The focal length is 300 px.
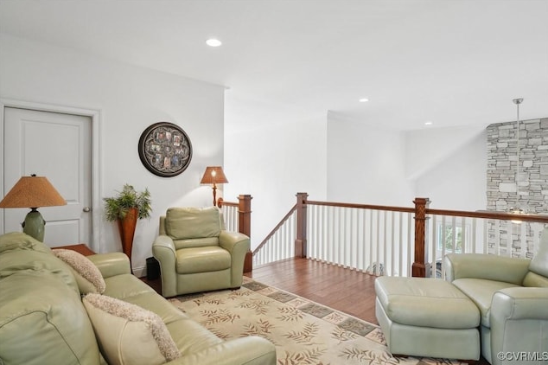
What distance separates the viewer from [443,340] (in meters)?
2.04

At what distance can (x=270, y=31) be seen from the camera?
2.70m

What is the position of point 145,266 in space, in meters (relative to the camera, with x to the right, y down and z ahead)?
(-1.55, 1.02, 3.68)

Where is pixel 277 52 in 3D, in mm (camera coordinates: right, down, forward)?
(41, -1336, 3117)

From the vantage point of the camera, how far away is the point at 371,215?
4.03 metres

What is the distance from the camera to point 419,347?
2069 millimetres

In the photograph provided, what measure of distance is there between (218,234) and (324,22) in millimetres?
2542

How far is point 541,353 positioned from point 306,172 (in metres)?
4.58

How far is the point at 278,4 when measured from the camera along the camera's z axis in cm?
229

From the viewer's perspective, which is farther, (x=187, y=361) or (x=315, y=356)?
(x=315, y=356)

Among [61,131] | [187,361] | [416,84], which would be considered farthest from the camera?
[416,84]

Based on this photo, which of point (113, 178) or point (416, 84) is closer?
point (113, 178)

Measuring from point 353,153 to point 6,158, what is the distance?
5.48 metres

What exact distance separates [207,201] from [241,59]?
1.97 m

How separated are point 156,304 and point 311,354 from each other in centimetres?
114

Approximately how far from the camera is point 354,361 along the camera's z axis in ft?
6.83

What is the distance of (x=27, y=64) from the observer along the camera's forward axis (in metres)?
2.92

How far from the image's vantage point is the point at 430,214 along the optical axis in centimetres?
355

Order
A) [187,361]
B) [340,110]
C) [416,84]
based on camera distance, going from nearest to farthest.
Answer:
[187,361], [416,84], [340,110]

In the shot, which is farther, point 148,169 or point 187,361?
point 148,169

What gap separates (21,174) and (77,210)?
610mm

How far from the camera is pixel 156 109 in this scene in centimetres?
376

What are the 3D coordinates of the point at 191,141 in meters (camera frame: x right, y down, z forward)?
(-1.11, -0.55, 4.08)
